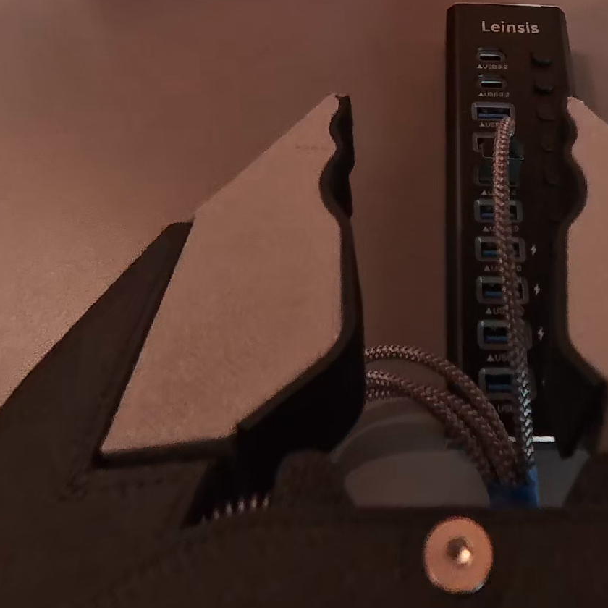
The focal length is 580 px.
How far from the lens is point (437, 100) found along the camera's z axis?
0.226m

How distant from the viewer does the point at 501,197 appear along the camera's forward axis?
0.177 m

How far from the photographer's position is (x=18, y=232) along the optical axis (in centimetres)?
23.7

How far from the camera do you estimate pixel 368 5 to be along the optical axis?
9.78 inches

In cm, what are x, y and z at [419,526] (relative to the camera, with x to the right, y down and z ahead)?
(1.1, 1.9, 5.7)

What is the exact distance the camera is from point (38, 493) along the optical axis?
7.3 cm

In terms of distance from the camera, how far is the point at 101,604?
0.060 meters

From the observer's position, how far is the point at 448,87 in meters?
0.206

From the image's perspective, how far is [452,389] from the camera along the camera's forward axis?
16.9 cm

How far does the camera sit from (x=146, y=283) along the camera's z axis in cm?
9.2
